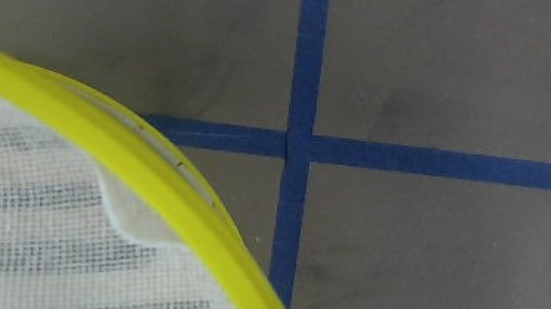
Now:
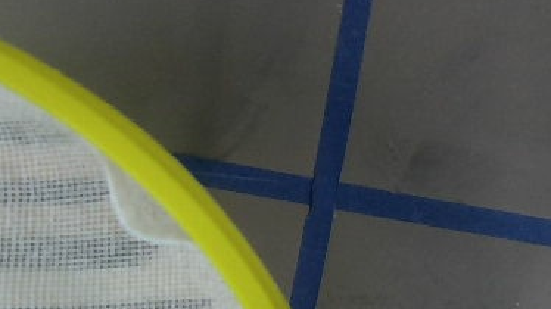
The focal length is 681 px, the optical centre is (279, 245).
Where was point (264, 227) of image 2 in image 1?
[242, 182]
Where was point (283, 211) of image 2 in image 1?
[259, 165]
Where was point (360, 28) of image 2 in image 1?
out of view
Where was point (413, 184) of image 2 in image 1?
[385, 132]
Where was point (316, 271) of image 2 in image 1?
[295, 223]
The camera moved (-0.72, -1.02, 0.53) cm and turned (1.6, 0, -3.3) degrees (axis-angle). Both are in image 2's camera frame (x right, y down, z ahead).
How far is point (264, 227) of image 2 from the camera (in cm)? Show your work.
Match in image 1: (242, 182)
Lens distortion: small
Without the rotation = (242, 182) rotated by (-1.6, 0, 3.3) degrees = (245, 199)
Shift in y = 199 − 227 = -28 px
Pixels from centre = 199 − 245 = -46 px
Depth = (focal length × move down − pixels from centre × move ahead) / shift = (681 × (-1.02) − (-46) × 0.53) / (-28) = (-694.62 − (-24.38)) / (-28) = -670.24 / (-28) = 23.9 cm
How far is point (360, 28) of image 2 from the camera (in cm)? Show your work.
Match in image 1: out of view, so can't triangulate
Depth ≈ 24.0 cm
